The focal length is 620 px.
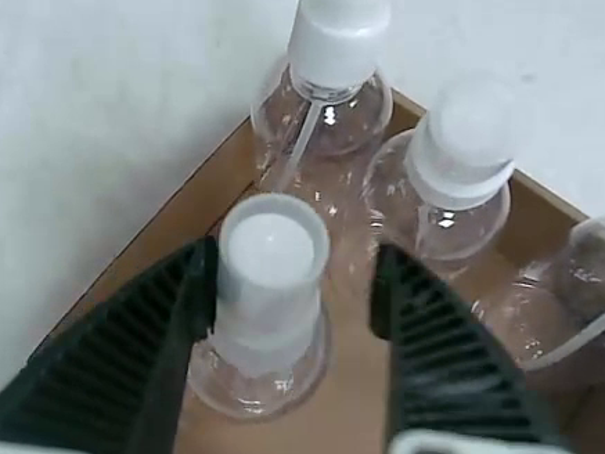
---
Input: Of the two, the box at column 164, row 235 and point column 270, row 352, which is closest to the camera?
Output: Point column 270, row 352 is the nearer one.
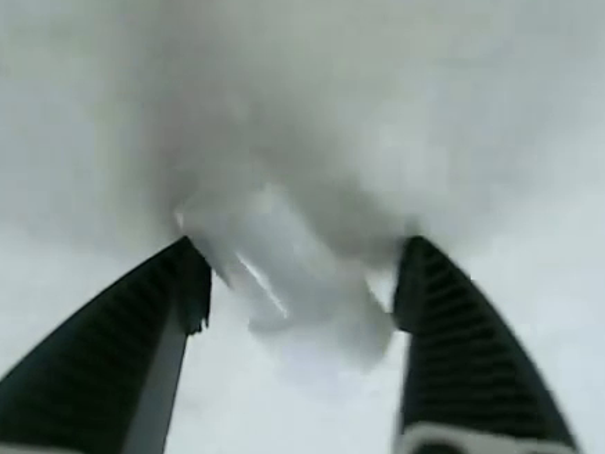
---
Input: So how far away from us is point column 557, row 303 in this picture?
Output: Depth: 14.5 centimetres.
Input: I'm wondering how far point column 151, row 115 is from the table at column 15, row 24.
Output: Roughly 2.7 centimetres.
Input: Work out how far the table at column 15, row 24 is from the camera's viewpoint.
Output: Its depth is about 10.2 centimetres.
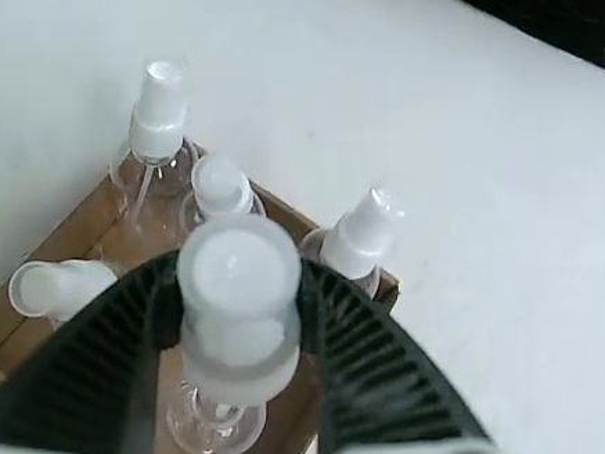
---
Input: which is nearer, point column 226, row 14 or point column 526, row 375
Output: It looks like point column 526, row 375 is nearer.
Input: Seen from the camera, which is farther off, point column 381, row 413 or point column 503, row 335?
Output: It would be point column 503, row 335.
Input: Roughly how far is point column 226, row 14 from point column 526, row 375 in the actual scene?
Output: Roughly 31.2 centimetres in a straight line.
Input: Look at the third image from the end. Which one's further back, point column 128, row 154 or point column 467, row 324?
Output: Point column 128, row 154 is further.
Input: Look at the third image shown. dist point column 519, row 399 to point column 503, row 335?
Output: Approximately 3.6 centimetres.
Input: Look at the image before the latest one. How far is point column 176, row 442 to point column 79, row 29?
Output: approx 11.1 centimetres
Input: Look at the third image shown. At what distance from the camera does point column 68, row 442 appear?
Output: About 8.4 centimetres.
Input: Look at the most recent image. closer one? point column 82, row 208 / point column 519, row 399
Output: Point column 82, row 208 sits closer.
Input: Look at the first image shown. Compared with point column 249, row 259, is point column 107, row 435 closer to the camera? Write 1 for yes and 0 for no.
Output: 1
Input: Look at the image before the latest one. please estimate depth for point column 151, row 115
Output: Looks like 11.3 centimetres.
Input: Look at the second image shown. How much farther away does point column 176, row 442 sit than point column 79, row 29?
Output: Something like 6.4 centimetres.
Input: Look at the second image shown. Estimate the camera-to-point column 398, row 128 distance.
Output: 11.9 centimetres, roughly.
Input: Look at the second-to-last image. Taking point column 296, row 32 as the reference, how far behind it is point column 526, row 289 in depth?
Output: Point column 526, row 289 is farther by 3.5 centimetres.
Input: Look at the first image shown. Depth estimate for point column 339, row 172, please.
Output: Somewhere near 19.0 centimetres.
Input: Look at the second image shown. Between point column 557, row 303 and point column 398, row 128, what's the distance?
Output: It comes to 5.9 centimetres.
